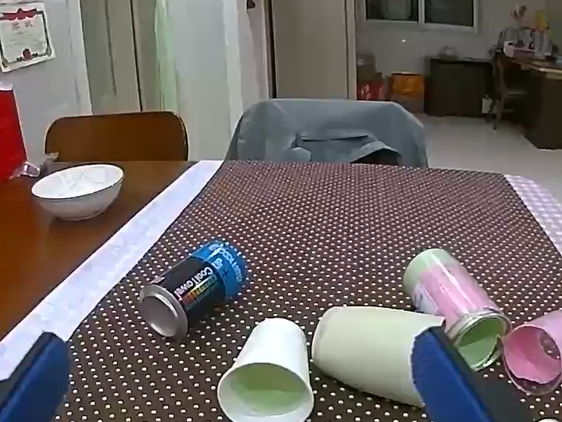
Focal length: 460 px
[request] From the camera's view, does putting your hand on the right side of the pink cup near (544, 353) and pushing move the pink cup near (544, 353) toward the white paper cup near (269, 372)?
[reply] yes
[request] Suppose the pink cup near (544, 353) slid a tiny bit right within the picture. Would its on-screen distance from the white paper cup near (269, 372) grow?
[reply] yes
